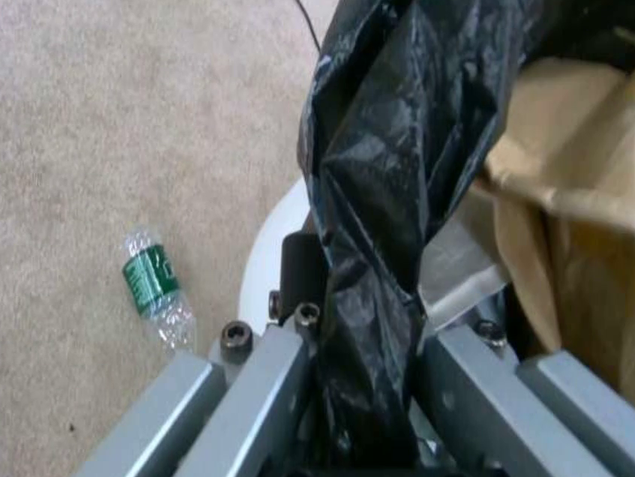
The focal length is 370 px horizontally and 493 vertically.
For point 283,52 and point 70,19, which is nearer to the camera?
point 70,19

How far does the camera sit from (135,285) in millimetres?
452

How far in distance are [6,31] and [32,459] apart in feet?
1.592

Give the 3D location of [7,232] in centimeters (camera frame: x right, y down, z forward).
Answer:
(-39.2, -0.5, 44.0)

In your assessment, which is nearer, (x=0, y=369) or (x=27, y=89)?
(x=0, y=369)

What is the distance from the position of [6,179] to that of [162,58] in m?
0.302

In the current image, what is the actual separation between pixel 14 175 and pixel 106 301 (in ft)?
0.596

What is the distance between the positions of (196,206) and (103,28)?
0.311 metres

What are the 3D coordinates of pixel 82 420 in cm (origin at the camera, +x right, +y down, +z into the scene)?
(-26.9, 15.5, 40.6)

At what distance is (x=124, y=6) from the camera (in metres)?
0.664

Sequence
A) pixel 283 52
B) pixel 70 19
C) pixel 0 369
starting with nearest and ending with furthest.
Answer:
1. pixel 0 369
2. pixel 70 19
3. pixel 283 52

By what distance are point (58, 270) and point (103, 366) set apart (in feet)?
0.367

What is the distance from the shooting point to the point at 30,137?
1.629 feet

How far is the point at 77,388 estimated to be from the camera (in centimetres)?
41.5

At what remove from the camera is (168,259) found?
52.1 centimetres

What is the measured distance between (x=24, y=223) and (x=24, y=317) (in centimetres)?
9.8

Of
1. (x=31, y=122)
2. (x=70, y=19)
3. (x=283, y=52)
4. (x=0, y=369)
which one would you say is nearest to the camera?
(x=0, y=369)

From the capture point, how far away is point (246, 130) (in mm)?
680

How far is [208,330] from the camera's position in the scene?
50.9cm

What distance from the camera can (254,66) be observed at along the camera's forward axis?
75.9cm

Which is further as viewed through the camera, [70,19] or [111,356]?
[70,19]

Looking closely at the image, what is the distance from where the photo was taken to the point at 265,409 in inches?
2.93

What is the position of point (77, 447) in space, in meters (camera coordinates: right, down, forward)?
(-0.267, 0.174, 0.396)
